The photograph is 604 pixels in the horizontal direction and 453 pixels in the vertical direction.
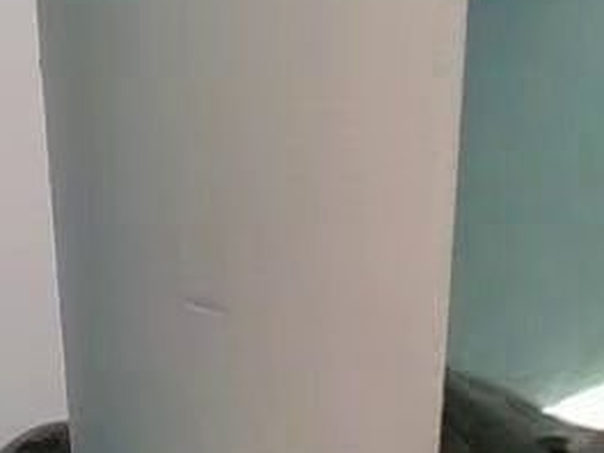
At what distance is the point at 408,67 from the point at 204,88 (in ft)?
0.047

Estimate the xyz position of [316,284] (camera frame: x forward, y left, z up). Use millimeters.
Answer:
(67, -1, -4)

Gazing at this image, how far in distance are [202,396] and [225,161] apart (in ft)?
0.056

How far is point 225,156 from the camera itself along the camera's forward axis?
65 mm

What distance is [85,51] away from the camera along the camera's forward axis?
67 millimetres

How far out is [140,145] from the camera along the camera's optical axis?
66 mm

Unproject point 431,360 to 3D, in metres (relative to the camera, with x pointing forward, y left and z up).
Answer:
(0.074, -0.010, -0.010)

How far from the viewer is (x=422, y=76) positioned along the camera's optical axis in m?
0.069

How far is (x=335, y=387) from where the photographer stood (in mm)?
68

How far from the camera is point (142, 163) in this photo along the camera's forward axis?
2.61 inches

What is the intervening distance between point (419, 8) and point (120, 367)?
0.109ft

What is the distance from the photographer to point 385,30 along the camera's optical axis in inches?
2.61

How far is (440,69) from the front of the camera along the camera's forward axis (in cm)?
7.0

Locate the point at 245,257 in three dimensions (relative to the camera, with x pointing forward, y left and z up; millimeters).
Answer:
(66, 4, -2)

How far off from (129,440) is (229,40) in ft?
0.101

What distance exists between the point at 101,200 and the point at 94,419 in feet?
0.059

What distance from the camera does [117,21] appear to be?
66mm
